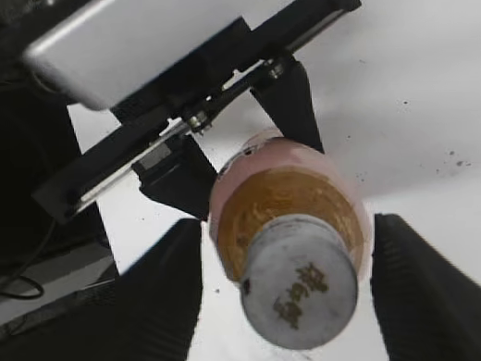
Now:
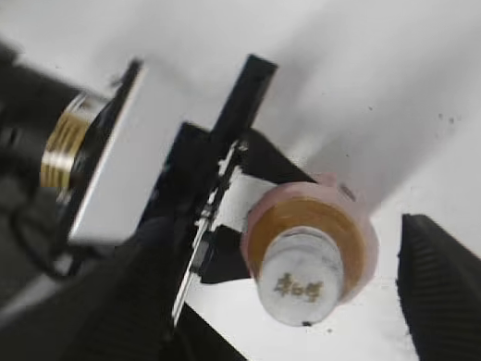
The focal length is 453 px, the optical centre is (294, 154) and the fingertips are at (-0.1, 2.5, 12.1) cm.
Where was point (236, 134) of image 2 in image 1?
[273, 52]
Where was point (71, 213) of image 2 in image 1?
[45, 23]
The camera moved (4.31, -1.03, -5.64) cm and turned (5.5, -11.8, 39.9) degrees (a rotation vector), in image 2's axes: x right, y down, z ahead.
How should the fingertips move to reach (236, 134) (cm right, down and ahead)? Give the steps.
Same point in image 1: (273, 52)
Lens distortion: small
Without the rotation = (273, 52) rotated by (-5.5, 11.8, -39.9) degrees = (314, 99)
Parallax in x = 314 - 236 = 78 px
Pixels from centre = 314 - 294 = 20 px
Depth = (focal length * move right - pixels from centre * move ahead) / parallax = (453 * 4.31 - 20 * (-5.64)) / 78 = (1952.43 - (-112.8)) / 78 = 2065.23 / 78 = 26.5 cm
Right of the camera = (x - centre x) * depth / focal length = (236 - 294) * 26.5 / 453 = -3.4 cm
Down from the camera = (y - centre y) * depth / focal length = (134 - 154) * 26.5 / 453 = -1.2 cm
From the fingertips = (right, down, depth) - fingertips = (-3.4, -1.2, 26.5) - (-0.1, 2.5, 12.1) = (-3.3, -3.7, 14.4) cm
Would closing now pinch that exact spot? no
